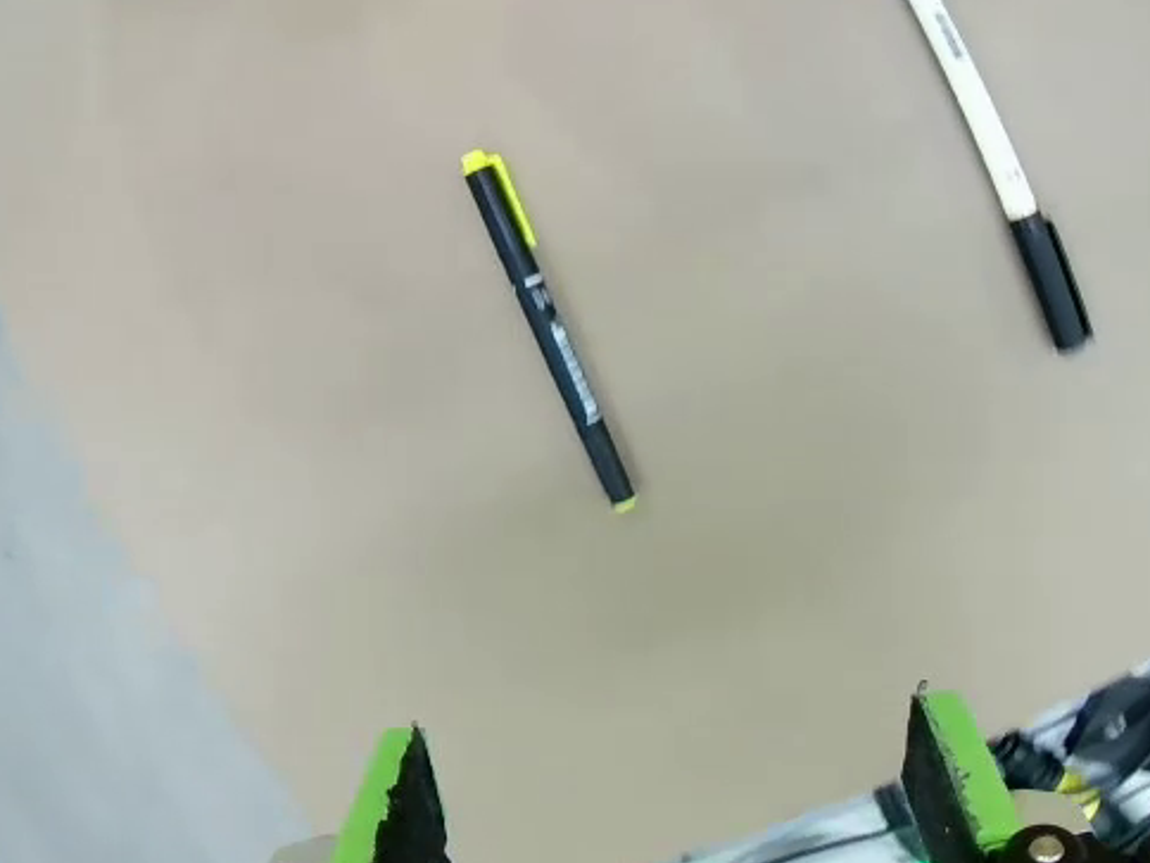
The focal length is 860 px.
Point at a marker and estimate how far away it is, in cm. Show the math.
Position in the image: (485, 169)
Edges: (476, 150), (629, 508)
Size in pixels = sqrt((629 - 476)^2 + (508 - 150)^2) = 389 px
Actual size ≈ 13.6 cm
Depth = focal length * actual size / size in pixels = 860 * 13.6 / 389 = 30.1 cm
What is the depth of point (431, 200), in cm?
28.9
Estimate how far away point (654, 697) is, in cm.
33.5
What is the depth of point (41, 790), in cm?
167.5
